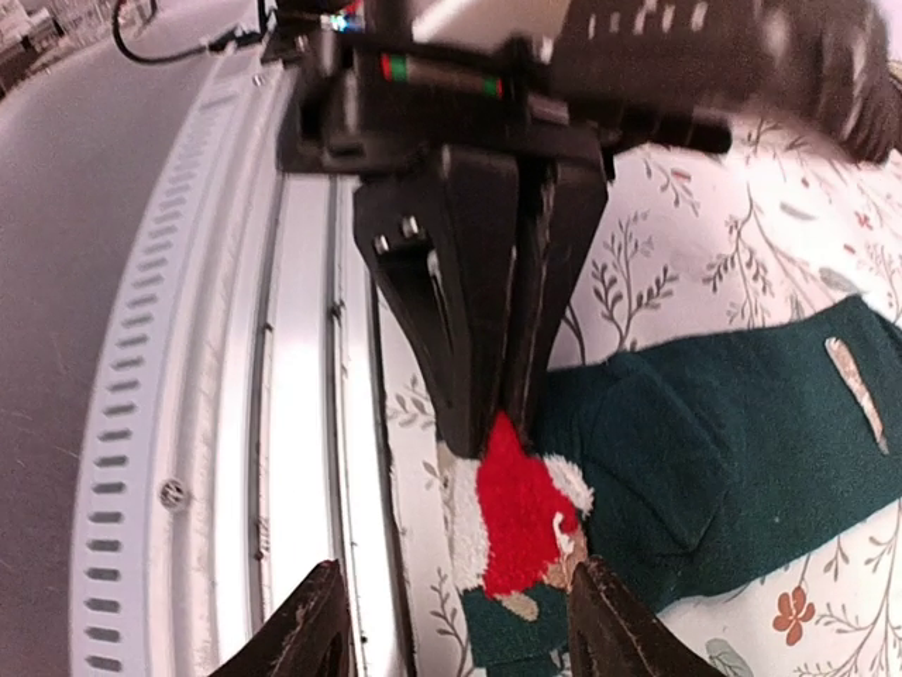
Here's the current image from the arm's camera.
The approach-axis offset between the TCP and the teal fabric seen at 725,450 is 40 mm.
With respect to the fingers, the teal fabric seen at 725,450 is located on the right.
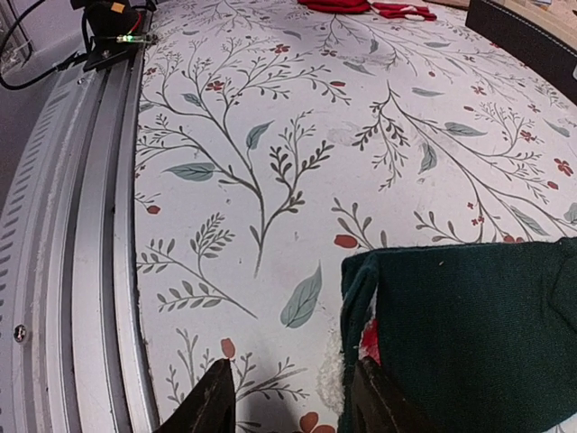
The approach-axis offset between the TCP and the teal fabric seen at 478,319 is 9 mm.
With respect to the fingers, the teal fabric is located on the right.
